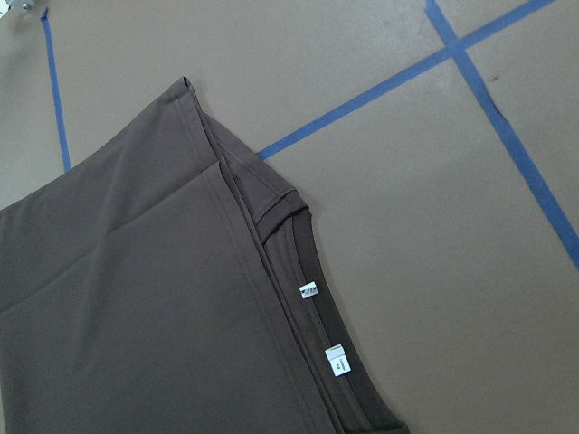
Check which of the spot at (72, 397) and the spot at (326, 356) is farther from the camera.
It's the spot at (72, 397).
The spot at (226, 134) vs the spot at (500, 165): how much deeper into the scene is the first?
The spot at (226, 134) is farther by 100 millimetres.
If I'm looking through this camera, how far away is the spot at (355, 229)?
Roughly 314 millimetres.
